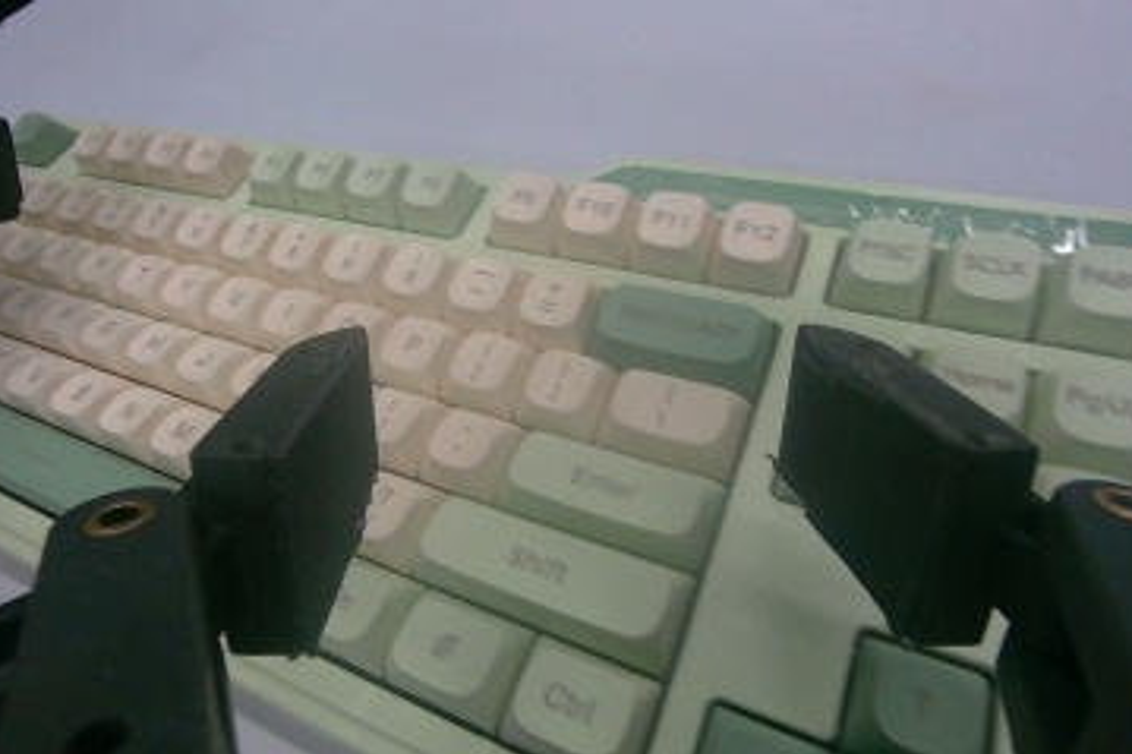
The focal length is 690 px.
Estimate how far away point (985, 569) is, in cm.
6.9
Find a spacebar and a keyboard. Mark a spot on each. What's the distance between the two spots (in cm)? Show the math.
Spacebar: pixel (52, 468), depth ≈ 15.9 cm
Keyboard: pixel (603, 604), depth ≈ 11.5 cm
Gap in the image plane ≈ 12.6 cm
Depth gap = 15.9 − 11.5 = 4.4 cm
Distance = √(gap in the image plane² + depth gap²) = √(12.6² + 4.4²) = 13.3 cm
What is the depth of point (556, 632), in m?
0.119
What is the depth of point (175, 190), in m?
0.221
